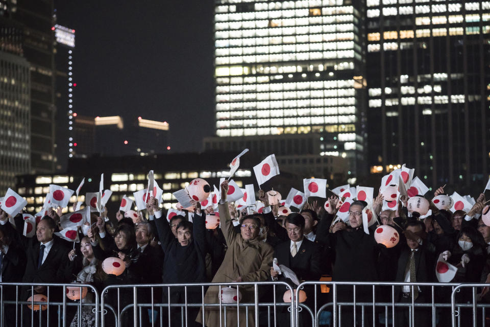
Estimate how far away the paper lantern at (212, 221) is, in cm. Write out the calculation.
Opposite edges: (212, 213), (212, 229)
Actual size: about 23.6 cm
Size in the image = 229 - 213 = 16 px
Focal length: about 770 px
Depth = focal length * actual size / size in the image = 770 * 23.6 / 16 = 1135.8 cm
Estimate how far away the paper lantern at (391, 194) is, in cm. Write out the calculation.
Opposite edges: (381, 193), (398, 193)
Actual size: about 26.0 cm
Size in the image = 398 - 381 = 17 px
Depth = focal length * actual size / size in the image = 770 * 26.0 / 17 = 1177.6 cm
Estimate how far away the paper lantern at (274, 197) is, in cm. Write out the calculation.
Opposite edges: (272, 190), (272, 205)
Actual size: about 28.5 cm
Size in the image = 205 - 190 = 15 px
Depth = focal length * actual size / size in the image = 770 * 28.5 / 15 = 1463.0 cm
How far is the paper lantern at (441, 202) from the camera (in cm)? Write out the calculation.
Opposite edges: (431, 201), (453, 201)
Actual size: about 34.9 cm
Size in the image = 453 - 431 = 22 px
Depth = focal length * actual size / size in the image = 770 * 34.9 / 22 = 1221.5 cm
